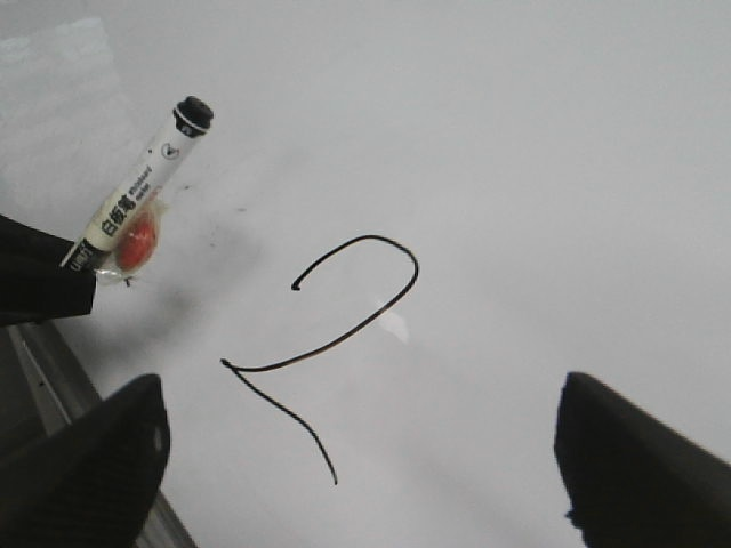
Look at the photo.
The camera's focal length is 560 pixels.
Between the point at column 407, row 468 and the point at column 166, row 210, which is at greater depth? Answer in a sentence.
Out of the point at column 407, row 468 and the point at column 166, row 210, the one further from the camera is the point at column 166, row 210.
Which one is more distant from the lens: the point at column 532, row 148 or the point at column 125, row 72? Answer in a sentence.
Of the point at column 532, row 148 and the point at column 125, row 72, the one sitting further away is the point at column 125, row 72.
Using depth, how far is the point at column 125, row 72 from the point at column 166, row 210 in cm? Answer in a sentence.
The vector from the point at column 125, row 72 to the point at column 166, row 210 has a length of 14.0 centimetres.
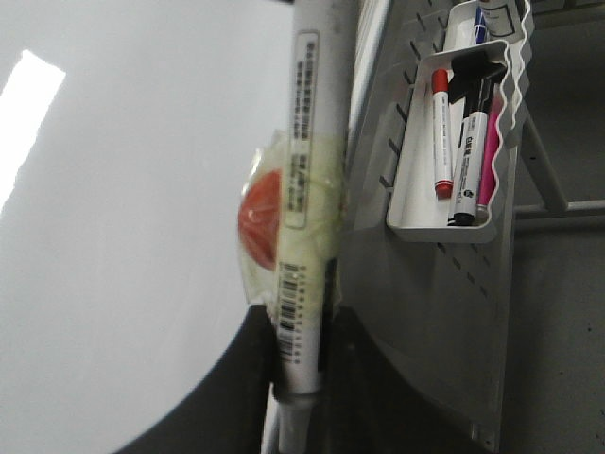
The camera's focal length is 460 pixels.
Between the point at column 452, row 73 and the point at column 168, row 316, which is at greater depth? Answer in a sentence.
Out of the point at column 452, row 73 and the point at column 168, row 316, the one further from the camera is the point at column 452, row 73.
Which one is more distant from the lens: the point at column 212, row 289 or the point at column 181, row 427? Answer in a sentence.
Of the point at column 212, row 289 and the point at column 181, row 427, the one sitting further away is the point at column 212, row 289.
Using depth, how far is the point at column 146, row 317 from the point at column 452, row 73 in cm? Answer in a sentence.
The vector from the point at column 146, row 317 to the point at column 452, row 73 has a length of 37.7 centimetres.
